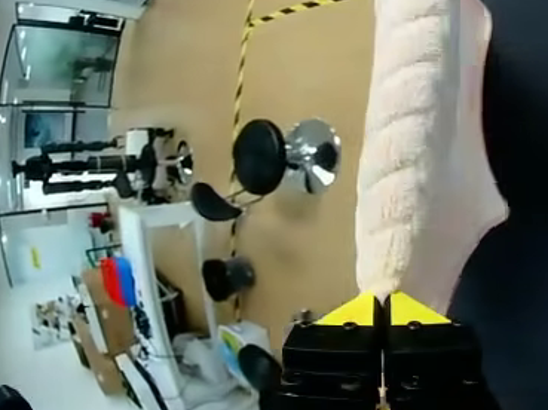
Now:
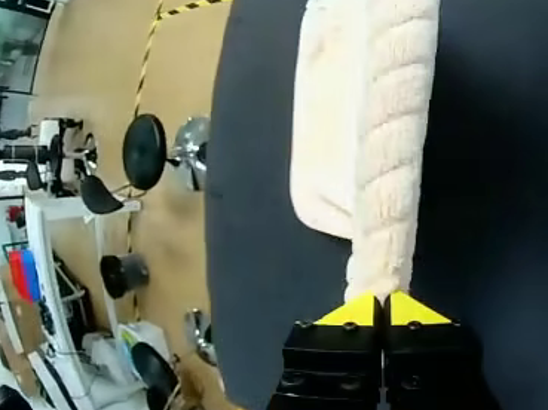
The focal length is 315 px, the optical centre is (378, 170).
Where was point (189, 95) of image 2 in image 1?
[295, 99]
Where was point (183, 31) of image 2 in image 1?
[280, 36]
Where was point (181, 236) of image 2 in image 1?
[294, 239]
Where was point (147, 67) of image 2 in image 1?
[244, 74]
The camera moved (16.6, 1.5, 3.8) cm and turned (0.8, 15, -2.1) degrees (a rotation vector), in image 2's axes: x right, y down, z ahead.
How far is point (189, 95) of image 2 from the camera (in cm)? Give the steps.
Same point in image 1: (295, 99)
Lens distortion: too large to triangulate
Depth ≈ 133.6 cm
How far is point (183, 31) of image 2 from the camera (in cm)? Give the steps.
Same point in image 1: (280, 36)
Lens distortion: too large to triangulate
Depth ≈ 135.0 cm
